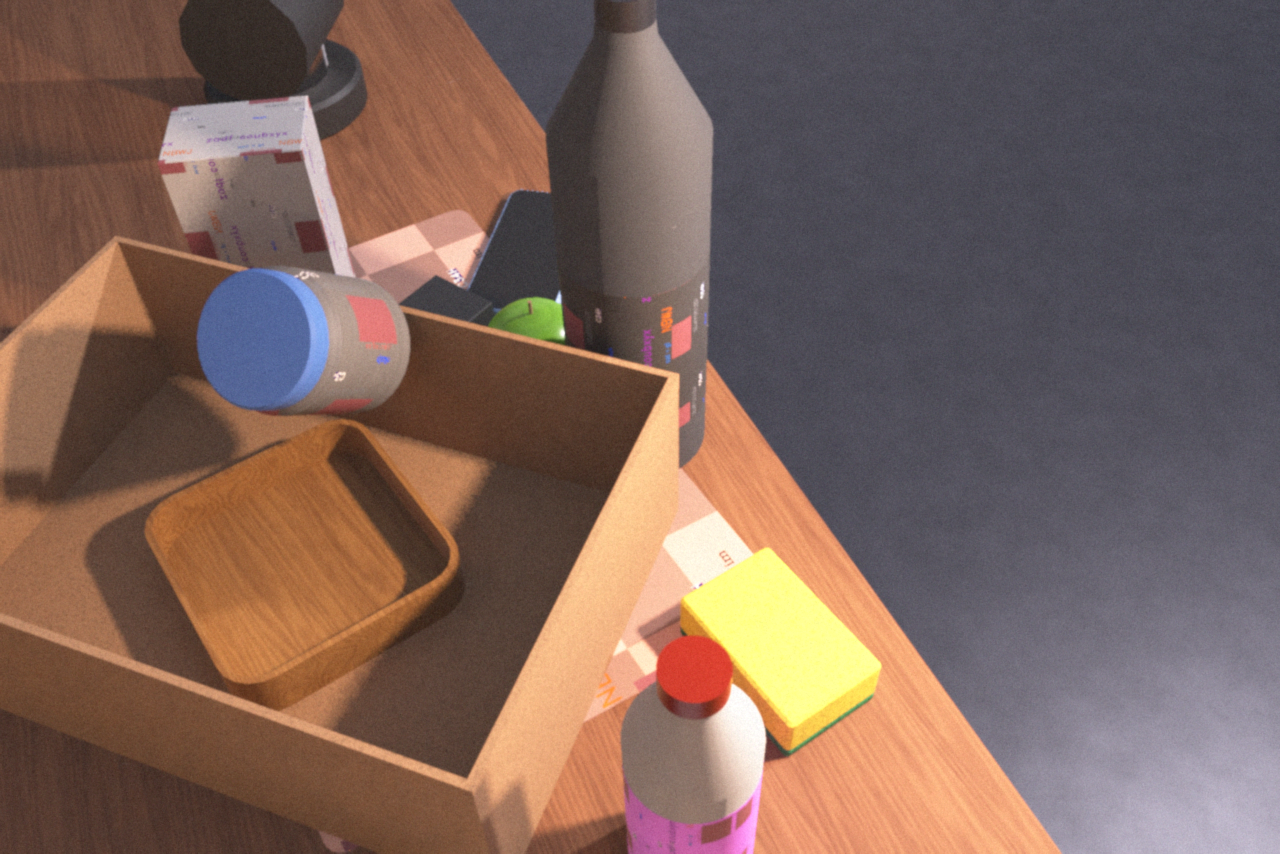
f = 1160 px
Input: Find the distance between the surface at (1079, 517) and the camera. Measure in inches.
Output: 68.1 inches, roughly.
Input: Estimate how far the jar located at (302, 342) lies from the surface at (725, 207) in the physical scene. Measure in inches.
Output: approx 68.7 inches
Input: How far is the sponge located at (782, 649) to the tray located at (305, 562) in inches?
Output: Looks like 11.5 inches.
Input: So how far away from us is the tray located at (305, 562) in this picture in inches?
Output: Estimated at 27.7 inches.
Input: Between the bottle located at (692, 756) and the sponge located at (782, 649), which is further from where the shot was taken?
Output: The sponge is further away.
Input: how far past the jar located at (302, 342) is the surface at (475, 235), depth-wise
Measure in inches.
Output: Just about 13.1 inches.
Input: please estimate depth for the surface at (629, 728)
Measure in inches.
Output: I'd estimate 19.1 inches.
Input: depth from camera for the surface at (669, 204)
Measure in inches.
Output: I'd say 23.5 inches.
